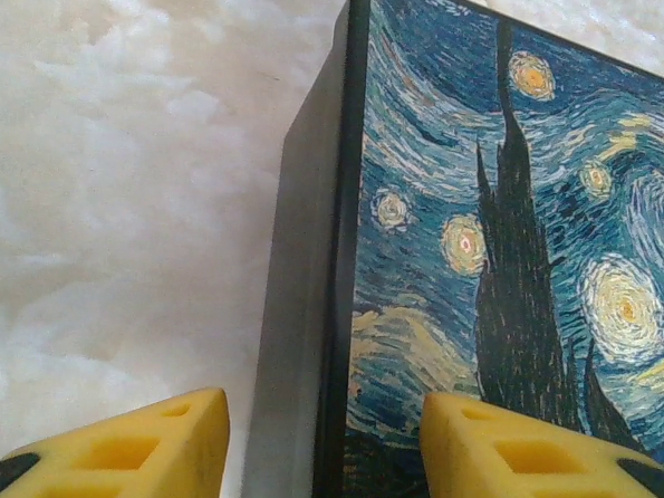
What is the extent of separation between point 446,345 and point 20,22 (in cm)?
19.9

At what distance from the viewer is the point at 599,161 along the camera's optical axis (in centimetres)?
13.6

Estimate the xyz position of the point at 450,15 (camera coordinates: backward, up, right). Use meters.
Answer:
(-0.129, 0.069, 0.035)

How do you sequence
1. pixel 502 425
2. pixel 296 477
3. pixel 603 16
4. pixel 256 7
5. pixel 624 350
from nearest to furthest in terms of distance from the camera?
pixel 502 425
pixel 296 477
pixel 624 350
pixel 256 7
pixel 603 16

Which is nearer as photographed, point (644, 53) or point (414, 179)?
point (414, 179)

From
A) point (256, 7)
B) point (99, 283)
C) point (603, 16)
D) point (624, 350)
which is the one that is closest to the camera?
point (624, 350)

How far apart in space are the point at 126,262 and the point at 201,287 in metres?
0.029

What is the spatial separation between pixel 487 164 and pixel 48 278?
0.150m

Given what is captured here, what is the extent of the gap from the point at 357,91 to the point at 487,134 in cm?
3.9

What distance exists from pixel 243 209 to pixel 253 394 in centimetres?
7.4

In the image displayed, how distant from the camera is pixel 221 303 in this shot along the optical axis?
171 mm

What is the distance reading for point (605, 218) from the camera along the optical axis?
13.1cm

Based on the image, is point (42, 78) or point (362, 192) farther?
point (42, 78)

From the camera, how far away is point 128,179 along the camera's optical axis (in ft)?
0.558

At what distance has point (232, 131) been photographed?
0.190 metres

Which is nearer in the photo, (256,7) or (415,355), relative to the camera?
(415,355)

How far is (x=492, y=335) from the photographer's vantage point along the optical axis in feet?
0.355

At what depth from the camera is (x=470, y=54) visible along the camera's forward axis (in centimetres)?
12.8

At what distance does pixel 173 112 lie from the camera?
0.183 metres

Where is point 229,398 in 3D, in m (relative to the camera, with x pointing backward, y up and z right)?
(-0.164, -0.056, -0.039)

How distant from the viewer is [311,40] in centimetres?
21.6

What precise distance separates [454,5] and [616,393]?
0.119 meters

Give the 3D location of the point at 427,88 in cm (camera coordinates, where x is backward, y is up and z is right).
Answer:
(-12.0, 4.4, 2.6)
